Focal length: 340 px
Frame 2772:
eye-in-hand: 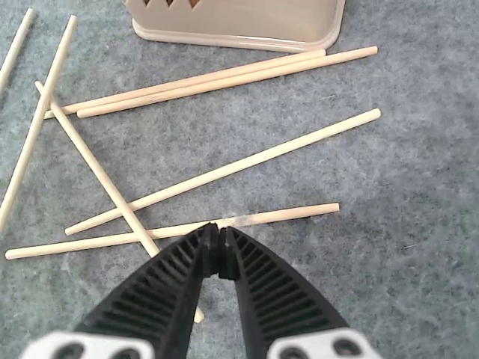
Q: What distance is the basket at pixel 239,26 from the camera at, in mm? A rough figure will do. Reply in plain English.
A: 210 millimetres.
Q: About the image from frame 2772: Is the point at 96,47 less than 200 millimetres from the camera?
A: No
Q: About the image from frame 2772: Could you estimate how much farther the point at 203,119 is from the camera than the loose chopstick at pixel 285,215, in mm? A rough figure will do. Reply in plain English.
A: Around 30 millimetres, I think.
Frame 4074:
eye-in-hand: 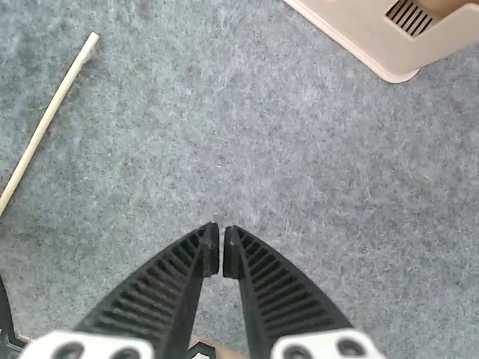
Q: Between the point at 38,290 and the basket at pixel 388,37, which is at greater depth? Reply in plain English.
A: the point at 38,290
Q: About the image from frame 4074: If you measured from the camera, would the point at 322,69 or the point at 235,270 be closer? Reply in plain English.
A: The point at 235,270 is in front.
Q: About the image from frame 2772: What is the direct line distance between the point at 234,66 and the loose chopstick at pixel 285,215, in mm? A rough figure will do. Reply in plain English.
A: About 105 millimetres, straight-line.
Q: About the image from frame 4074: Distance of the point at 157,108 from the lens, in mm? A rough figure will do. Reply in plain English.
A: Close to 250 millimetres.
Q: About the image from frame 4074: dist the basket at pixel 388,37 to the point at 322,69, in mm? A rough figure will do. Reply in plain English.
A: It's about 52 millimetres.
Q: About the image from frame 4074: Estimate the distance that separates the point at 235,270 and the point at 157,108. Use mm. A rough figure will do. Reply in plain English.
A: Approximately 168 millimetres.
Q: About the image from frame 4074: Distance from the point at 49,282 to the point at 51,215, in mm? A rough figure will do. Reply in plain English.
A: Close to 51 millimetres.
